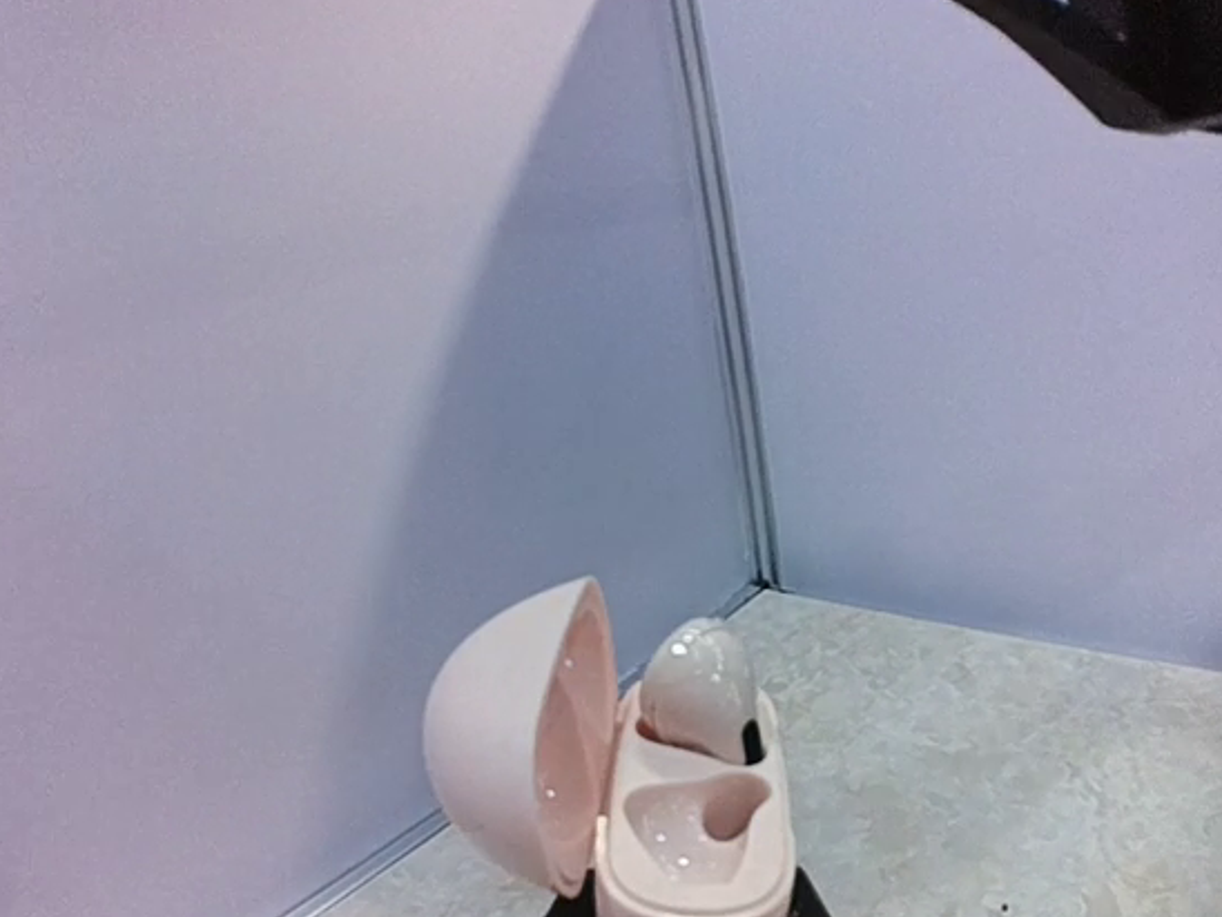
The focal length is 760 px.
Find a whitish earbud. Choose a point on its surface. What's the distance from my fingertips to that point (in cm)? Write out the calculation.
Where the fingertips would meet: pixel (685, 903), depth ≈ 9.3 cm
Whitish earbud: pixel (696, 688), depth ≈ 8.8 cm
Forward = object depth - fingertip depth = 8.8 - 9.3 = -0.5 cm
Right of the fingertips ≈ 0.1 cm
Down from the fingertips ≈ -3.2 cm
Distance = √(forward² + right² + down²) = √((-0.5)² + 0.1² + (-3.2)²) = 3.2 cm
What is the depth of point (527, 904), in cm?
52.4
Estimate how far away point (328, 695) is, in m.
0.569
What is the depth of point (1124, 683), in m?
0.645
